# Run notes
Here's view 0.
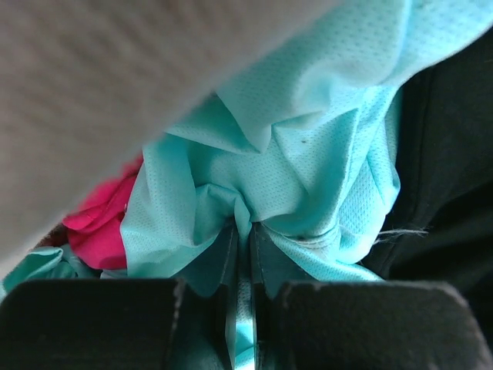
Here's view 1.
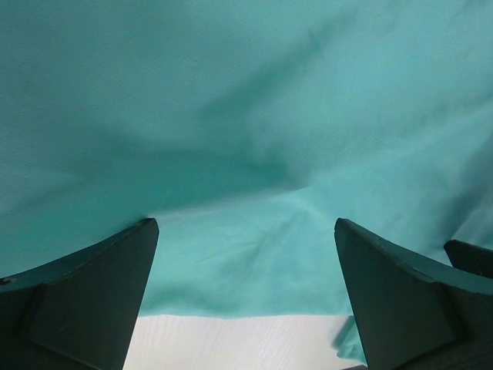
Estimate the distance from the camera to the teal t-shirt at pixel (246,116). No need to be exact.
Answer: Its depth is about 16 centimeters.
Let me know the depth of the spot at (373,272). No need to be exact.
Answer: 10 centimeters from the camera.
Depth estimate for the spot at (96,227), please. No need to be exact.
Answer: Looks like 16 centimeters.
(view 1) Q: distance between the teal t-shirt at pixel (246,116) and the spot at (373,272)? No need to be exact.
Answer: It comes to 9 centimeters.
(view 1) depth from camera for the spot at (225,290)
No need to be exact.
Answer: 22 centimeters.
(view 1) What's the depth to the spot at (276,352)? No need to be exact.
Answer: The spot at (276,352) sits about 29 centimeters away.
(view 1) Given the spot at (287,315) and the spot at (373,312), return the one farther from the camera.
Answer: The spot at (287,315) is farther.
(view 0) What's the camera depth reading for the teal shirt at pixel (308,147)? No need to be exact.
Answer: Depth: 11 centimeters.
